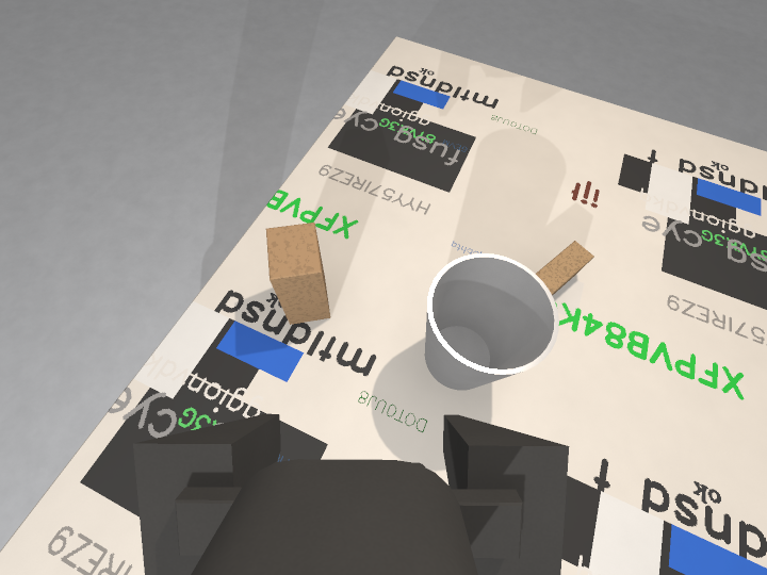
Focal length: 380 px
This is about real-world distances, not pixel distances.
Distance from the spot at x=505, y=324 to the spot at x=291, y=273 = 0.165 m
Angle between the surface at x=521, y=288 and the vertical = 7 degrees
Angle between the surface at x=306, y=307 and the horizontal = 90 degrees
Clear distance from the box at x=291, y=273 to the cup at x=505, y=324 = 0.075 m
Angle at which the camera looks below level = 63 degrees
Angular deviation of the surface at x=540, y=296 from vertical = 8 degrees
